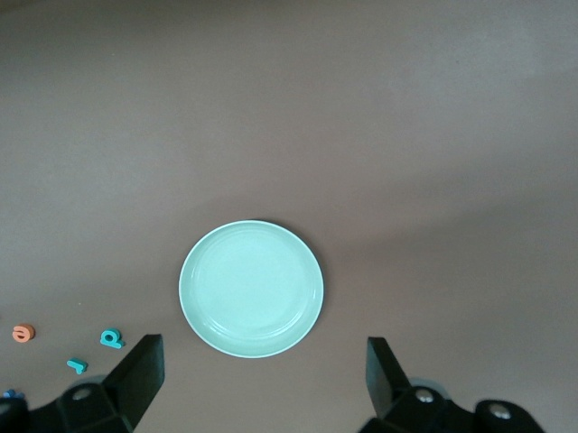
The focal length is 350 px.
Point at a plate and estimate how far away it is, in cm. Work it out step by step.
Location: (251, 280)
Edge pixels: (179, 289), (322, 289)
Size in the image = 322 - 179 = 143 px
True size: about 19.8 cm
Distance = focal length * true size / size in the image = 350 * 19.8 / 143 = 48.5 cm
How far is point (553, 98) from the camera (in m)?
0.462
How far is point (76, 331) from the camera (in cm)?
51.6
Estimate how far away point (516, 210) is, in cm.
48.6
